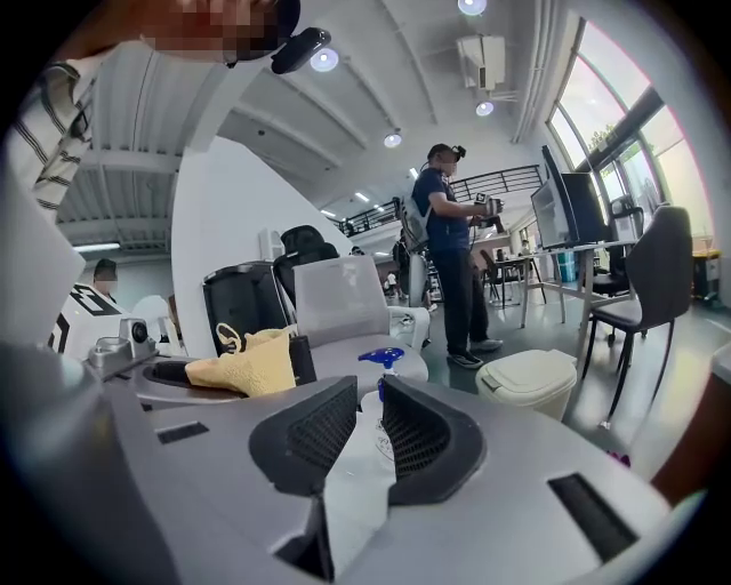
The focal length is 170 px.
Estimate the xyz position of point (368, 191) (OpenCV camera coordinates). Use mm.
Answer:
(97, -4095, 6359)

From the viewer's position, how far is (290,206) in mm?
3018

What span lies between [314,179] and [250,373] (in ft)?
25.440

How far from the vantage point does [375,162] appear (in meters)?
5.518

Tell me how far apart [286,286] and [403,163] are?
21.812 feet

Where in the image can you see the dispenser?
(385, 360)

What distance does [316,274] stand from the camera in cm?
90.9

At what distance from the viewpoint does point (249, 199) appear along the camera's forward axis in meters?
2.283

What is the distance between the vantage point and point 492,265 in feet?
7.754

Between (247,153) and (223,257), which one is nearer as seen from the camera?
(223,257)

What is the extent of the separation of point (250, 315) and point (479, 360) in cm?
170.2

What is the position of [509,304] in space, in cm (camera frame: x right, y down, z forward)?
(236.3, 18.6, 235.3)

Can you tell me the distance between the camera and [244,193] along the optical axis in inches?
86.93

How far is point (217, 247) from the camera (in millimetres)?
1828

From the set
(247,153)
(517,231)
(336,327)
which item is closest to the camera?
(336,327)

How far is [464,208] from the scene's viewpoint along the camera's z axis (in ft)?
3.026

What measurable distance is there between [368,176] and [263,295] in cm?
655.4

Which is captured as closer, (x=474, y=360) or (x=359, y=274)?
(x=359, y=274)
